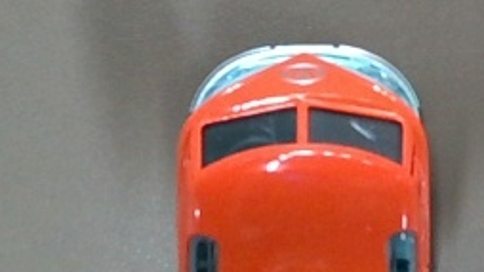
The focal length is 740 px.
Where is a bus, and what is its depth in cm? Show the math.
Position in the image: (302, 147)
Endpoints: (180, 267), (427, 267)
Apparent span = 427 - 180 = 247 px
Actual span ≈ 4.4 cm
Depth = focal length × actual span / apparent span = 740 × 4.4 / 247 = 13.2 cm
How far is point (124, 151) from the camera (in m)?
0.172
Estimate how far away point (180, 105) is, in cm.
17.2
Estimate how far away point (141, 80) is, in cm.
17.1
